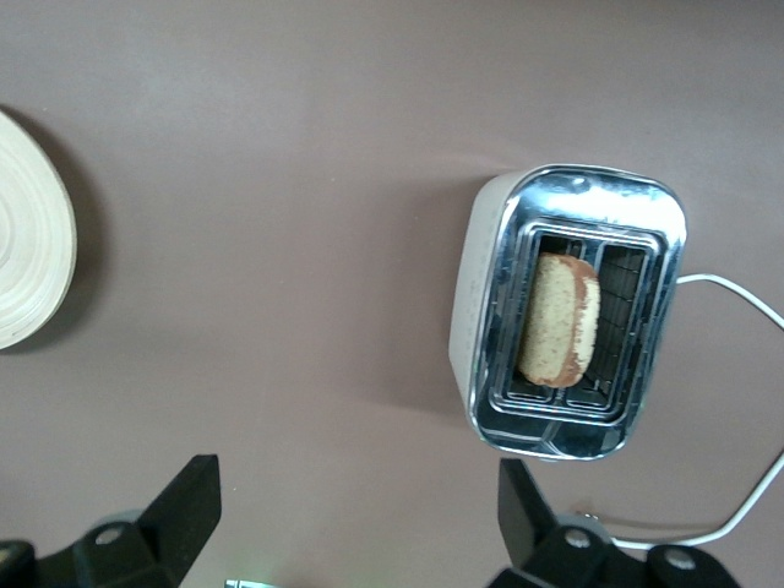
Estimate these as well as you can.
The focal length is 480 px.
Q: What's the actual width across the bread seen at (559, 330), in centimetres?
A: About 5.8 cm.
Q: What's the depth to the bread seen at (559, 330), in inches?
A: About 14.4 in.
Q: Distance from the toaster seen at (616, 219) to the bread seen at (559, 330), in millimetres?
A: About 98 mm.
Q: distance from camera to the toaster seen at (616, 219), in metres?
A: About 0.370 m.
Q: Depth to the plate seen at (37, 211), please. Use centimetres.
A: About 52.0 cm.
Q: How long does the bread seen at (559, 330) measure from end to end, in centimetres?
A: About 10.4 cm.
